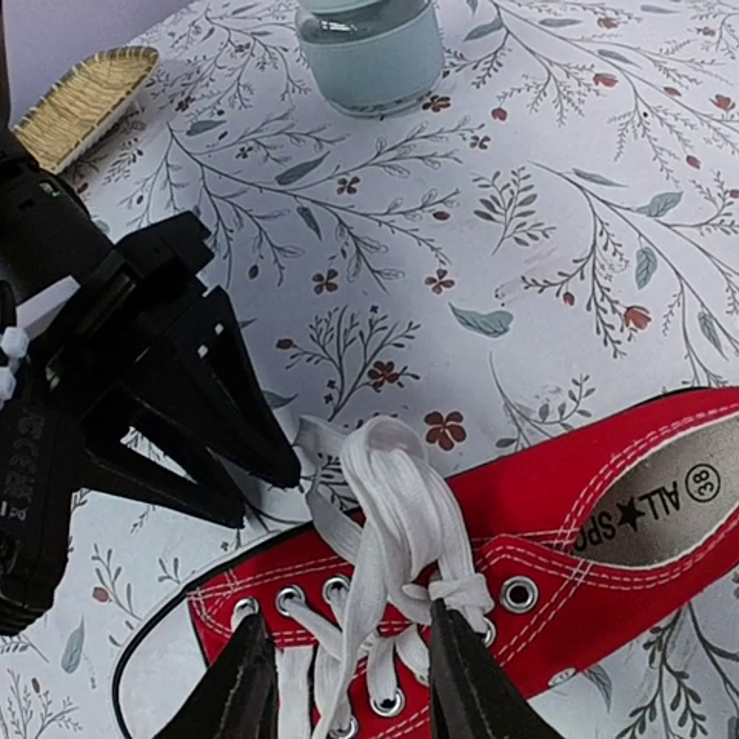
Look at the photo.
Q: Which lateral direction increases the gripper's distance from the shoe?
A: Left.
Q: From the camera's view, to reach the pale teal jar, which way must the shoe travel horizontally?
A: Left.
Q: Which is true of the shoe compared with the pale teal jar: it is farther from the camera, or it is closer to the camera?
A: Closer.
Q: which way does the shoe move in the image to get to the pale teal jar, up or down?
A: Up.
